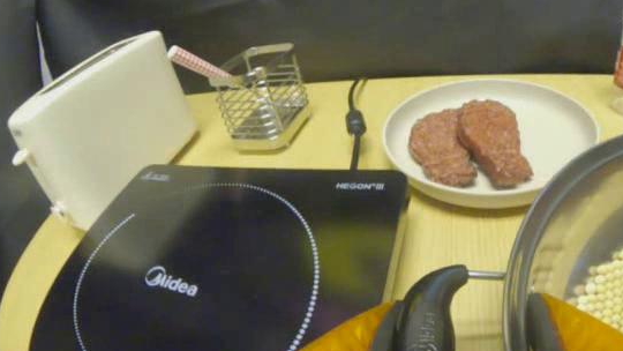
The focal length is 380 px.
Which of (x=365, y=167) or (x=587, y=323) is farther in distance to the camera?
(x=365, y=167)

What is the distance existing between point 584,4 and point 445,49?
221 millimetres

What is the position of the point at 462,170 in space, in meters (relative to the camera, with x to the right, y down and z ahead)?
(0.126, -0.004, 0.293)

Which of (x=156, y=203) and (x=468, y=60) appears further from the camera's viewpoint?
(x=468, y=60)

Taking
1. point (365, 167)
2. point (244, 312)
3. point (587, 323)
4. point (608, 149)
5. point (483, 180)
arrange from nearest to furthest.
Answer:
point (587, 323) < point (608, 149) < point (244, 312) < point (483, 180) < point (365, 167)

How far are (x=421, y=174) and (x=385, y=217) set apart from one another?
0.109 metres

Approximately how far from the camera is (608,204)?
15.6 cm

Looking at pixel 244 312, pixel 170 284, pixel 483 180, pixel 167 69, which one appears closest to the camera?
pixel 244 312

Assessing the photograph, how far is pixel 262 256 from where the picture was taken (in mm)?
228

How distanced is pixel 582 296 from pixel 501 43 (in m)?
0.431

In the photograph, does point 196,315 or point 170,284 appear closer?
point 196,315

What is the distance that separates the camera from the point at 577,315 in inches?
3.73

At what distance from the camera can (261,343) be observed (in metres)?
0.178

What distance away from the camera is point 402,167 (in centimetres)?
30.0

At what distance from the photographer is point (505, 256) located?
23.4cm

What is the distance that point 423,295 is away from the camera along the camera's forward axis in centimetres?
12.6

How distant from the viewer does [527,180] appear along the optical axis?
0.273 meters

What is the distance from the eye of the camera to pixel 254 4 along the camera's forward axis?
529mm

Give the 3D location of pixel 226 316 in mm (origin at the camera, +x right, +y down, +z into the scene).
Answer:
(-56, 90, 198)

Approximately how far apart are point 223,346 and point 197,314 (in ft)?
0.101

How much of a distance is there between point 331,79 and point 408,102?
0.208m

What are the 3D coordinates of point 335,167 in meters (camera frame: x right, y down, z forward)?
(0.025, -0.009, 0.388)

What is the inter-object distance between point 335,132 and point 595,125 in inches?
11.62
